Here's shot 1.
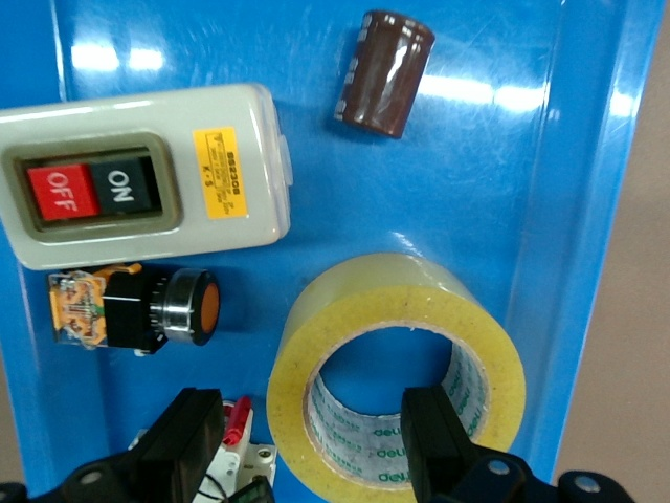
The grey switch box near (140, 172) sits 0.13 meters from the camera.
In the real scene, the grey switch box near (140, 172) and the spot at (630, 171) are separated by 0.21 meters, point to point.
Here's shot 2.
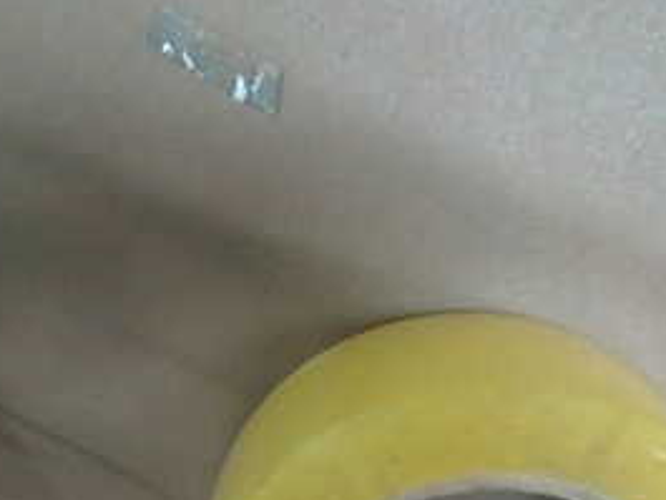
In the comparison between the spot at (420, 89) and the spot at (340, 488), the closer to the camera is the spot at (340, 488).
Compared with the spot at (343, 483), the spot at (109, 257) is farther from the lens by 0.05 meters.
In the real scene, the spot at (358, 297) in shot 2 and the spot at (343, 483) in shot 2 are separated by 0.06 meters, point to point.
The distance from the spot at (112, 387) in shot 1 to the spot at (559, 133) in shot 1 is 0.26 meters.
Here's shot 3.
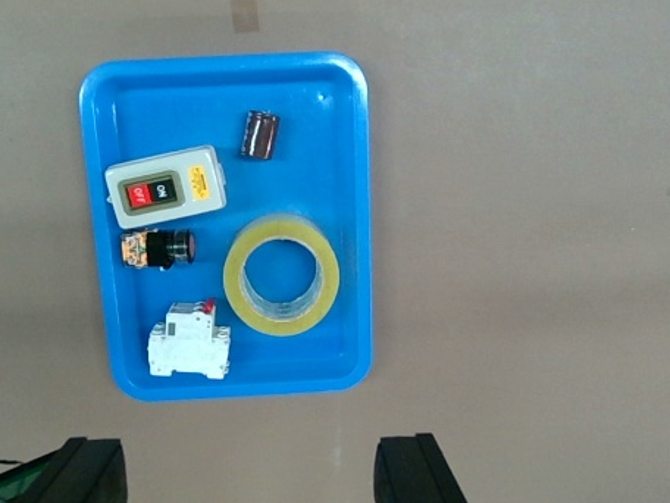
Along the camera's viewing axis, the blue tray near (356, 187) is 0.54 meters out.
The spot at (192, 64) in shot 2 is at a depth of 0.19 meters.
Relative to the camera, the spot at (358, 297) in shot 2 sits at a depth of 0.20 meters.
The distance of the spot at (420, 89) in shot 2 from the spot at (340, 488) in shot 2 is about 0.08 meters.
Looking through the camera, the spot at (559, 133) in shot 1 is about 0.18 meters away.
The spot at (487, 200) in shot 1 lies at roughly 0.19 meters from the camera.
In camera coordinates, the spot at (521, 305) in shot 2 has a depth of 0.20 meters.
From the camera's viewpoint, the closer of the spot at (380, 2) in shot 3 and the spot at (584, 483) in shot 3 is the spot at (380, 2) in shot 3.
